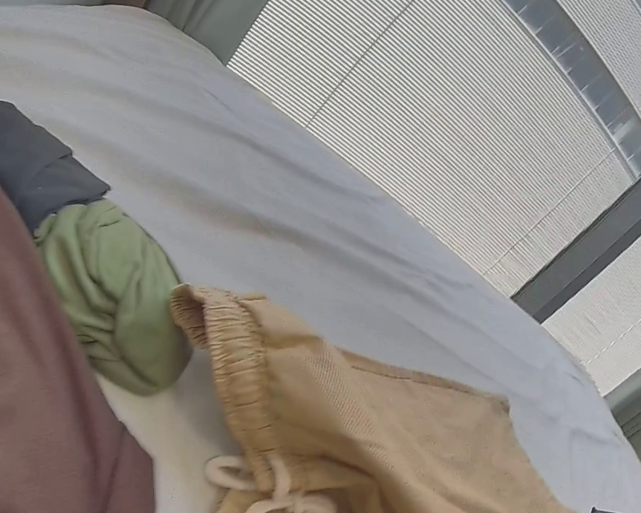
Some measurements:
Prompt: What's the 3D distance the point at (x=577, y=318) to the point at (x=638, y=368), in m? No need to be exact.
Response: 0.52 metres

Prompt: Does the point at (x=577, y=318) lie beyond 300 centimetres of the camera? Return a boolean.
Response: false

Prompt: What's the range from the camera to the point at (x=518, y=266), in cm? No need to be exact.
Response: 137 centimetres

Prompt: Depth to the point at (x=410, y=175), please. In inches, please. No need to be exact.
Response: 49 inches

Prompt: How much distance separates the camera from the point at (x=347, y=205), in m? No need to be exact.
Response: 0.75 metres

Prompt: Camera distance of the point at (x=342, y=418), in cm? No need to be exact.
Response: 18 centimetres

